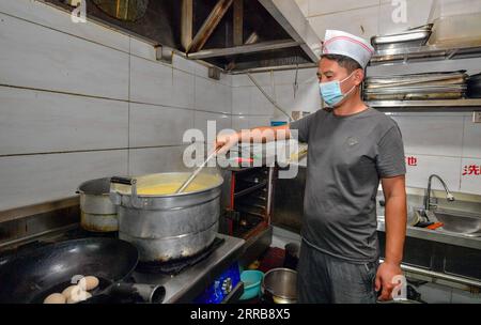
Estimate the large stainless steel pot at [167, 215]'s real width, not how big it looks in the image. (Unit: meters) Format: JSON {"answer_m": 0.36}
Give the 3D distance separating the large stainless steel pot at [167, 215] and the metal tray at [403, 39]. (Unit: meters) Format: JSON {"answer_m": 1.87}
Estimate how far from the lens the large stainless steel pot at [167, 215] is. (Unit: meters) Format: JSON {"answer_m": 1.03}
longest dimension the blue face mask at [334, 91]
(Unit: meters) Format: JSON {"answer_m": 0.19}
Depth of the blue face mask at [334, 91] from the viewer? (Unit: meters) Format: JSON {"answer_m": 1.36}
